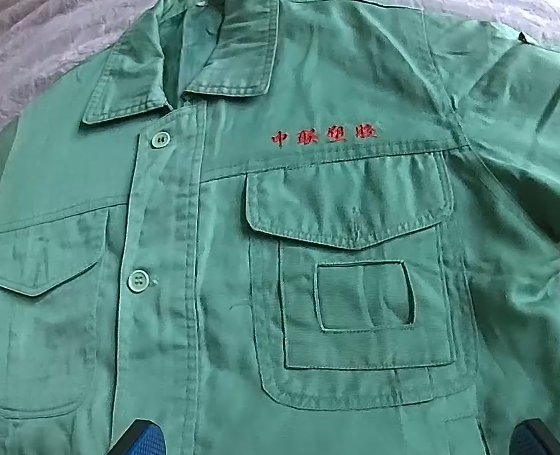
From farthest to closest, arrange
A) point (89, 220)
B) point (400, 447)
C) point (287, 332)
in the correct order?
1. point (89, 220)
2. point (287, 332)
3. point (400, 447)

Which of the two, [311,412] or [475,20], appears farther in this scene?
[475,20]

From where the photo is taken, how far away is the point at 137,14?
394 mm

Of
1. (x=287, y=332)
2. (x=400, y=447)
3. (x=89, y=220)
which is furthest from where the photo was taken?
(x=89, y=220)

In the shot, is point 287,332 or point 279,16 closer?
point 287,332

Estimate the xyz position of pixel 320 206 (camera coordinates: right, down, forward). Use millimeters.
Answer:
(25, -13, 257)

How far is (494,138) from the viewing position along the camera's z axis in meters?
0.244

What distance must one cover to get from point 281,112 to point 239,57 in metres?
0.074

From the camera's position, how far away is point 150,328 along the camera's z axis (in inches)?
9.69

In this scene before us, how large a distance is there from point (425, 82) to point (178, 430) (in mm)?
278

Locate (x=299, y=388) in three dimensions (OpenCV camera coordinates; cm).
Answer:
(0.9, 8.7, 21.1)

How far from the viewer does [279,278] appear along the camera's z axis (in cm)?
24.2

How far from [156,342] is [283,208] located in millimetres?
116

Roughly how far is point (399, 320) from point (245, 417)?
0.335ft

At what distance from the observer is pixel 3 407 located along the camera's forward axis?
247mm

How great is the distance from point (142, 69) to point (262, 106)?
12.8cm

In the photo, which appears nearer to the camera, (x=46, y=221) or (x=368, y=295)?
(x=368, y=295)

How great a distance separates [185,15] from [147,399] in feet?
1.056

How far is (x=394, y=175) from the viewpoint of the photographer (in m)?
0.252

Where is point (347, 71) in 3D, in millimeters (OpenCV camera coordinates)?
(47, -120, 294)

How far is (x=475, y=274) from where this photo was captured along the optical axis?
22.0 centimetres

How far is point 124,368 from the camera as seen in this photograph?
0.236 m

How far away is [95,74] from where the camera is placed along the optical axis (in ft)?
1.145
